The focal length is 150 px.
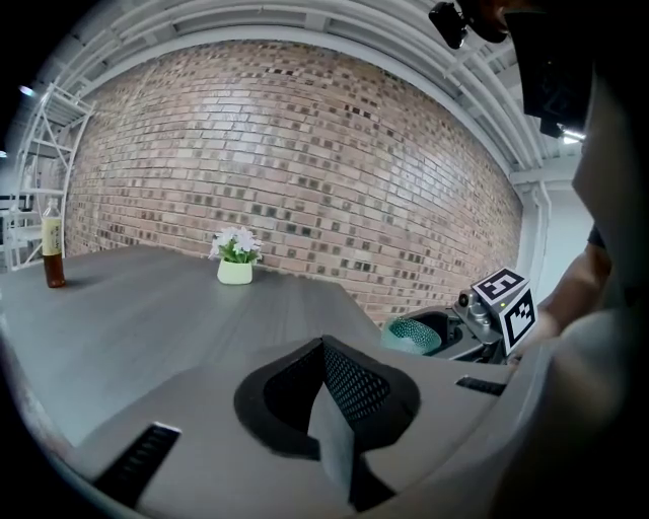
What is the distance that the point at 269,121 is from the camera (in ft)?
1.967

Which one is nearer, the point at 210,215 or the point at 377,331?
the point at 377,331

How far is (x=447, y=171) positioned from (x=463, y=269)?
0.800m

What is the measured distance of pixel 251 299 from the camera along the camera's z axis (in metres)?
0.420

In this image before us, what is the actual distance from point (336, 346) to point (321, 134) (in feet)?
2.959

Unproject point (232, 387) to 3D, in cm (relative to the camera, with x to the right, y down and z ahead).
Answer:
(-12.4, 17.7, 15.2)

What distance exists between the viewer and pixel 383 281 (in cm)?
87.4

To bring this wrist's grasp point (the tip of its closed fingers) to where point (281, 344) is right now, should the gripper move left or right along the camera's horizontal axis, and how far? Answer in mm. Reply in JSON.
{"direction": "left", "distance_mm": 92}

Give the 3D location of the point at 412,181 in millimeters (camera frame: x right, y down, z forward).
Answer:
(538, -465, 803)

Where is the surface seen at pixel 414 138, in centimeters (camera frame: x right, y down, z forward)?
(58.6, -78.0, 75.7)

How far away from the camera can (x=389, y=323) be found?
208mm

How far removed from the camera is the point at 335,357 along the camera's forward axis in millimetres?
84

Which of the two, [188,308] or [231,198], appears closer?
[188,308]

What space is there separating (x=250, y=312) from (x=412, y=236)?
92.8cm

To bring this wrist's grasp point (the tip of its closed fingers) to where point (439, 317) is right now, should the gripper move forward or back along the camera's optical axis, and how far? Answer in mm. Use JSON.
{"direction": "forward", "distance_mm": 75}

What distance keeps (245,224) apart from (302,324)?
55.5 centimetres

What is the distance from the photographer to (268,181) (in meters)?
0.662

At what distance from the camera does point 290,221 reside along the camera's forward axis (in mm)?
716

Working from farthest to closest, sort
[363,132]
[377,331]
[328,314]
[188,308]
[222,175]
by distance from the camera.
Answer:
[363,132], [222,175], [328,314], [377,331], [188,308]

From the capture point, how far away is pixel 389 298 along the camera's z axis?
90.6 cm

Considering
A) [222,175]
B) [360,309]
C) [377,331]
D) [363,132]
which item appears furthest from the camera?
[363,132]

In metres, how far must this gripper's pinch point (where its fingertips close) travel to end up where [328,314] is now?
0.354

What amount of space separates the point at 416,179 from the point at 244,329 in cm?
110.6

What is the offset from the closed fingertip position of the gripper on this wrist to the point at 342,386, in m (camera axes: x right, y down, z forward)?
(0.003, 0.021, -0.037)

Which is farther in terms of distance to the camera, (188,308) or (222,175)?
(222,175)

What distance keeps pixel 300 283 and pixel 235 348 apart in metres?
0.454

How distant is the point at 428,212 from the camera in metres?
0.860
